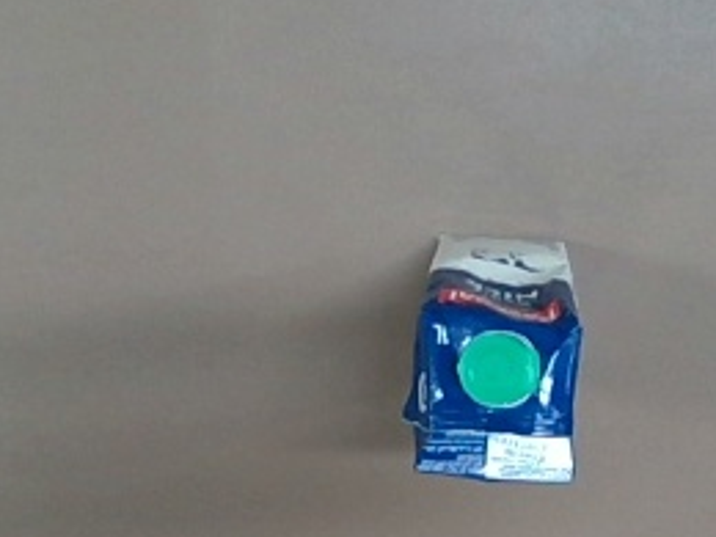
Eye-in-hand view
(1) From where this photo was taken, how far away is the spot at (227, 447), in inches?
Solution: 26.4 inches
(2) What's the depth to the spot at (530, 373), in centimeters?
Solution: 43.9 centimeters
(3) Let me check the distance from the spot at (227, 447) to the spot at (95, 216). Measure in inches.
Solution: 6.3 inches
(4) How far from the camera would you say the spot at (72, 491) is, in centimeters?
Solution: 68.5 centimeters
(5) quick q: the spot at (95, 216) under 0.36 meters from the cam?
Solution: no
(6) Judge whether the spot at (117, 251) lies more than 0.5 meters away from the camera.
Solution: yes
